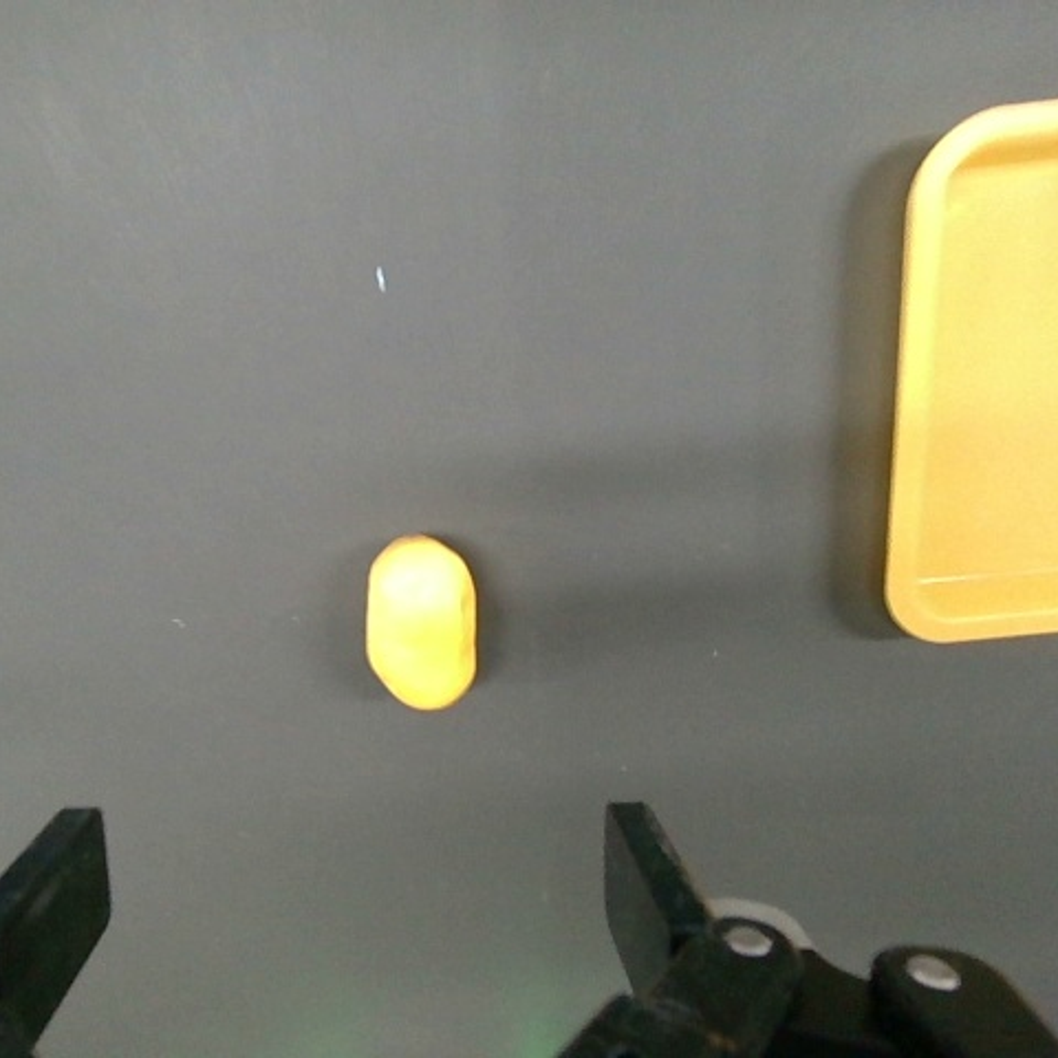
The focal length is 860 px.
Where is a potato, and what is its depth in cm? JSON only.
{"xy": [422, 627], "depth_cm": 42.8}
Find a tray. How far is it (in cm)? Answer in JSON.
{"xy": [1012, 378], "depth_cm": 43.8}
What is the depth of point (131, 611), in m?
0.480
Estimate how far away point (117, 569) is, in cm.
47.3
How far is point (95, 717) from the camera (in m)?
0.500
